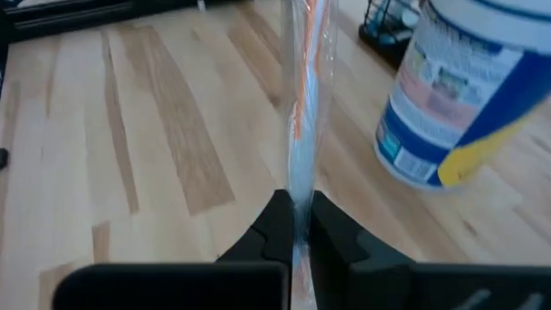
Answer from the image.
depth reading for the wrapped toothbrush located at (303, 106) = 4 in
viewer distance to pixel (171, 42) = 18 in
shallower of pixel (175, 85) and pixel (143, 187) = pixel (143, 187)
